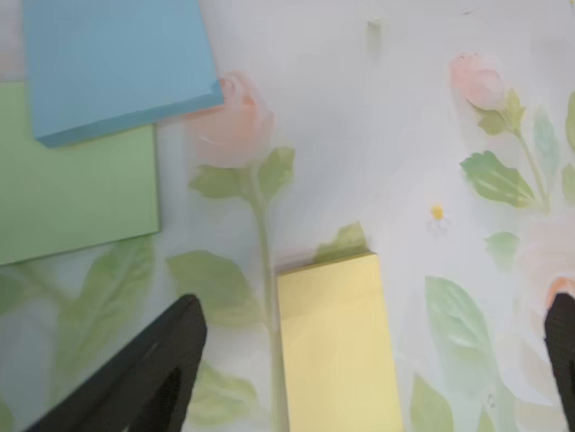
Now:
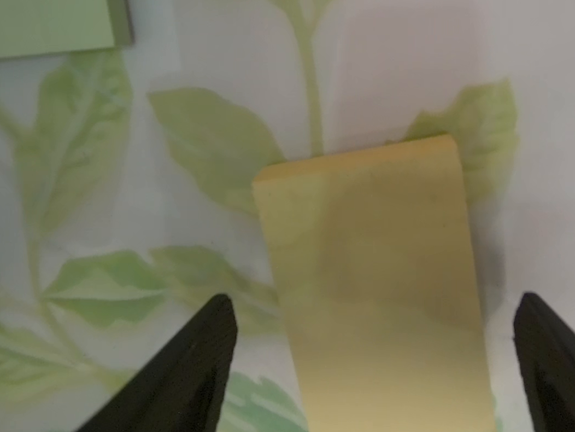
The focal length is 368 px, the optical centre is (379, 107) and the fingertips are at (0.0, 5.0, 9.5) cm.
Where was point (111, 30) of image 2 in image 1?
[156, 223]
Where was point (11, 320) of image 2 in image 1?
out of view
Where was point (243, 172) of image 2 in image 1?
[224, 297]
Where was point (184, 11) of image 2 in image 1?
[193, 209]
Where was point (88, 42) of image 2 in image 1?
[138, 231]
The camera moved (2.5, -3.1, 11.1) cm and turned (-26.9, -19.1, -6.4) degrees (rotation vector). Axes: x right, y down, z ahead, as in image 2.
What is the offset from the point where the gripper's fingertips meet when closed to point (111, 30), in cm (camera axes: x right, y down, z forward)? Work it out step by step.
Match in image 1: (156, 223)
Lens distortion: small
With the camera's turn undone = (156, 223) rotated by (26.9, 19.1, 6.4) degrees = (303, 26)
Parallax in x = 303 - 111 = 192 px
Pixels from centre = 303 - 379 = -76 px
Depth = (focal length × move right - pixels from centre × move ahead) / parallax = (368 × 2.5 - (-76) × 11.1) / 192 = (920 - (-843.6)) / 192 = 1763.6 / 192 = 9.2 cm
Right of the camera = (x - centre x) × depth / focal length = (111 - 379) × 9.2 / 368 = -6.7 cm
Down from the camera = (y - centre y) × depth / focal length = (30 - 107) × 9.2 / 368 = -1.9 cm
From the fingertips = (right, down, depth) - fingertips = (-6.7, -1.9, 9.2) - (0.0, 5.0, 9.5) = (-6.7, -6.9, -0.3) cm
Would closing now pinch that exact spot? no
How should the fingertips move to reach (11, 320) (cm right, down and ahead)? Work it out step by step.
Match in image 1: out of view, so can't triangulate
Depth ≈ 11.6 cm
Right of the camera ≈ -11.6 cm
Down from the camera ≈ 6.3 cm
From the fingertips = (right, down, depth) - fingertips = (-11.6, 6.3, 11.6) - (0.0, 5.0, 9.5) = (-11.6, 1.3, 2.1) cm
Would closing now pinch that exact spot? no
